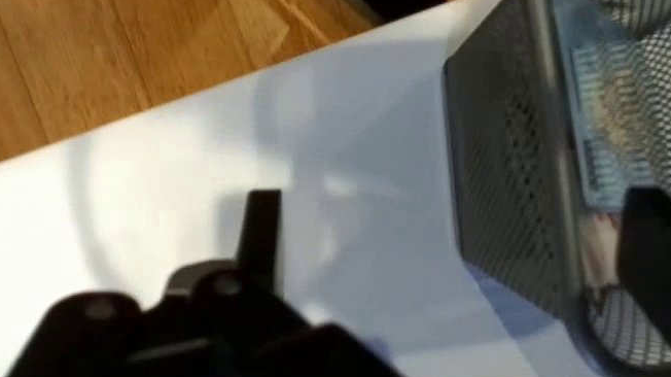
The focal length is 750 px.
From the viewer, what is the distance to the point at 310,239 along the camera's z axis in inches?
9.75

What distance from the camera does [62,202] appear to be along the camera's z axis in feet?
0.762

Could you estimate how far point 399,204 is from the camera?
25.3 cm

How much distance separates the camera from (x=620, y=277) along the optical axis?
0.550 ft

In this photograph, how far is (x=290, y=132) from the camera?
24.6 centimetres

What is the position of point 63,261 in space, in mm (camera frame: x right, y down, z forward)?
(-84, 22, 233)

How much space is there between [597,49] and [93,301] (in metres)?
0.139

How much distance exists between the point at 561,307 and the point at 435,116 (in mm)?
114

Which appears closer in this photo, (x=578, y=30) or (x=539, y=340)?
(x=578, y=30)

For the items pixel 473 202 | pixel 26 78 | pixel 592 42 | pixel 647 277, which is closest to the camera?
pixel 647 277

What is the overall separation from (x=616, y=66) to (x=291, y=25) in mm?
822

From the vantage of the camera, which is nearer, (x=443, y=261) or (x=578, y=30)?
(x=578, y=30)

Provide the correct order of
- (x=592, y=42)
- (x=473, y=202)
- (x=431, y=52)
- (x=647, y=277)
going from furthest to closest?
(x=431, y=52) → (x=473, y=202) → (x=592, y=42) → (x=647, y=277)

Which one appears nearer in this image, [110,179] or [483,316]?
[110,179]

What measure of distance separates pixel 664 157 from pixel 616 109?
0.214ft

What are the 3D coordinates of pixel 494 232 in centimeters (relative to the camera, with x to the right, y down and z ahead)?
(4.2, 1.1, 20.4)

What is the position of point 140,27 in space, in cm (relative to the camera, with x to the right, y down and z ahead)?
(-25.2, -20.9, 95.7)

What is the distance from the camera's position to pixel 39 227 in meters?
0.231

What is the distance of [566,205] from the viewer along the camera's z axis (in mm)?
148

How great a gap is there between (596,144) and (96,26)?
87.8 centimetres

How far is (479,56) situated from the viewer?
202mm

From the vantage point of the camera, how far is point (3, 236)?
229mm

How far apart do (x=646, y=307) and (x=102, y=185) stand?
0.158 m
